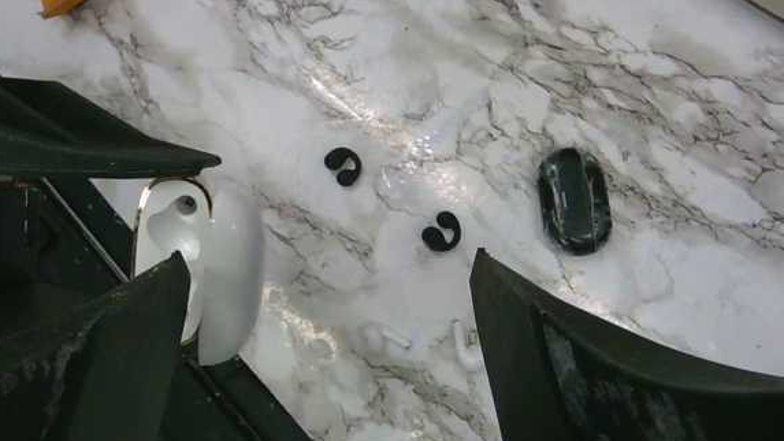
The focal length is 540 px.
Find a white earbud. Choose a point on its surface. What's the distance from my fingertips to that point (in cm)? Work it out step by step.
Where the fingertips would meet: pixel (327, 270), depth: about 14.9 cm
White earbud: pixel (375, 333), depth: about 34.7 cm
Forward = object depth - fingertip depth = 34.7 - 14.9 = 19.8 cm
Right of the fingertips: about 2.3 cm
Down from the fingertips: about 6.7 cm
Straight-line distance = sqrt(forward^2 + right^2 + down^2) = sqrt(19.8^2 + 2.3^2 + 6.7^2) = 21.0 cm
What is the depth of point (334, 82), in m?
0.389
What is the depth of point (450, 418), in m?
0.338
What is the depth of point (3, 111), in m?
0.164
